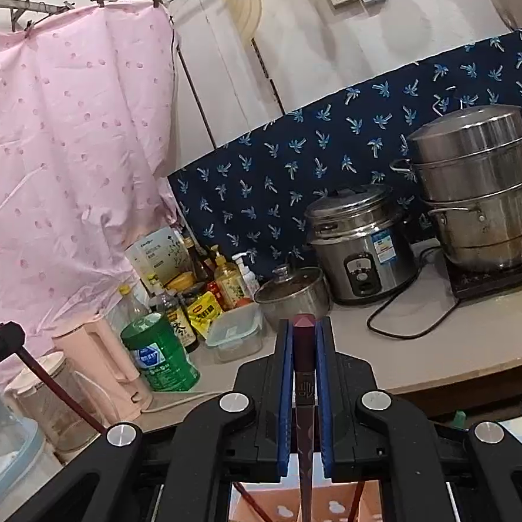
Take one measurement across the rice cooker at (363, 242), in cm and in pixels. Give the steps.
Actual size ≈ 22.1 cm
Edge pixels: (316, 254), (404, 233)
Apparent size = √((404 − 316)² + (254 − 233)²) = 90 px
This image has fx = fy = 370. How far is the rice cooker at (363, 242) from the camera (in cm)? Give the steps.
Distance = focal length × actual size ÷ apparent size = 370 × 22.1 ÷ 90 = 90.9 cm
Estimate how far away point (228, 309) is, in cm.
108.6
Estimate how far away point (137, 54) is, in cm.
102.7
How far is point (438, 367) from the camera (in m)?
0.563
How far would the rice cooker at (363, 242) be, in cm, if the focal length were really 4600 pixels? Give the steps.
Distance = focal length × actual size ÷ apparent size = 4600 × 22.1 ÷ 90 = 1129.6 cm
